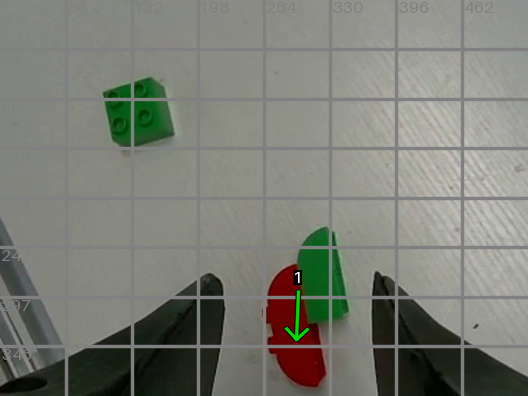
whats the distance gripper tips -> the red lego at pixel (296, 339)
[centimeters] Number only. 13.9
